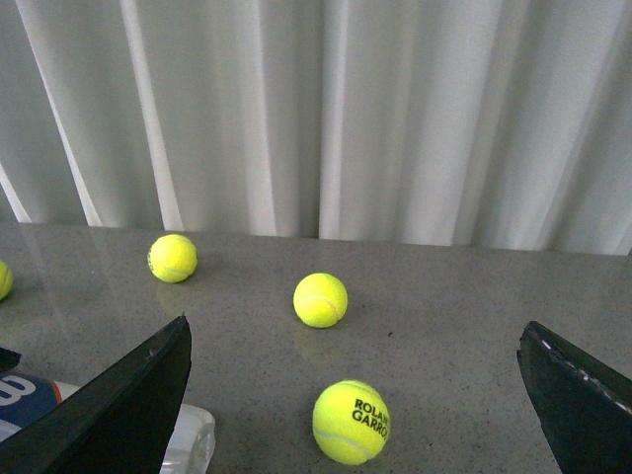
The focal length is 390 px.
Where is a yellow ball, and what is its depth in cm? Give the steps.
Position in the image: (350, 420)
Edges: (316, 440), (385, 405)
Apparent size = sqrt((385 - 316)**2 + (440 - 405)**2) = 77 px
Physical size ~ 6.7 cm
Distance = focal length * physical size / apparent size = 390 * 6.7 / 77 = 33.9 cm
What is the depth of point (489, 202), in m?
0.68
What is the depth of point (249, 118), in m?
0.59
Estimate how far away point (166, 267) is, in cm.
54.3
